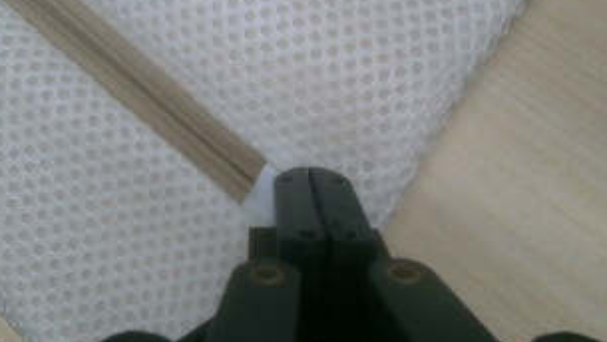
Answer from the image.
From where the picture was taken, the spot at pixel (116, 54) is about 9.9 centimeters away.
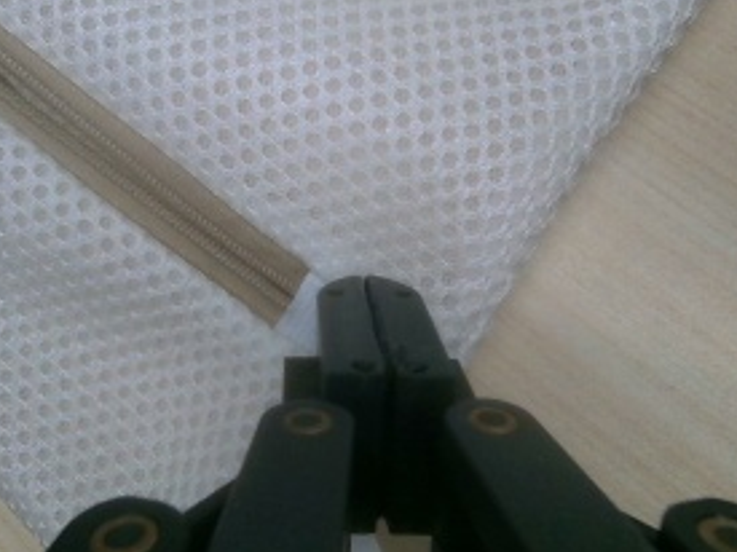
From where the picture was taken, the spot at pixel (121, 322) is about 9.3 centimeters away.
